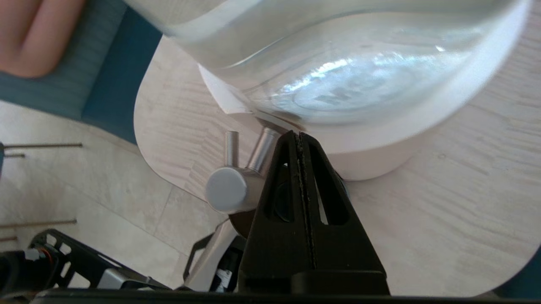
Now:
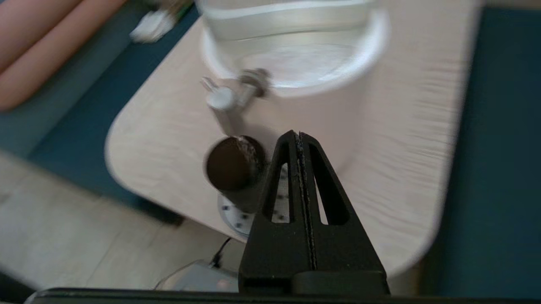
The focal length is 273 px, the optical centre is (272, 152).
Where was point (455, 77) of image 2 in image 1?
out of view
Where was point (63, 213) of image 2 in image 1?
[127, 157]
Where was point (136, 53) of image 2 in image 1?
out of view
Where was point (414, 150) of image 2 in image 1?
[526, 127]
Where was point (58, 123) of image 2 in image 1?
[95, 80]
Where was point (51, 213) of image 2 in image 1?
[118, 158]
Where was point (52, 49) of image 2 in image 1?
[62, 0]
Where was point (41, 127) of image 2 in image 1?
[82, 87]
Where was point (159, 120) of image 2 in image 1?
[180, 94]
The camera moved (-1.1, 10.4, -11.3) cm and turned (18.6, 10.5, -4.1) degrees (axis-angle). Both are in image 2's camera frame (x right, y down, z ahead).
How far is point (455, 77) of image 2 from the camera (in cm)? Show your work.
In image 1: out of view, so can't triangulate
Depth by eye ≈ 52.7 cm
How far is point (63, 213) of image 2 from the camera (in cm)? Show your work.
In image 1: (127, 157)
Lens distortion: small
Corrected for the turn = (127, 157) rotated by (-18.6, -10.5, 4.1) degrees = (40, 242)
Parallax in y = 242 − 213 = 29 px
Pixels from centre = 242 − 152 = 90 px
Depth = (focal length × move down − pixels from centre × move ahead) / parallax = (273 × 10.4 − 90 × (-11.3)) / 29 = (2839.2 − (-1017)) / 29 = 3856.2 / 29 = 133.0 cm
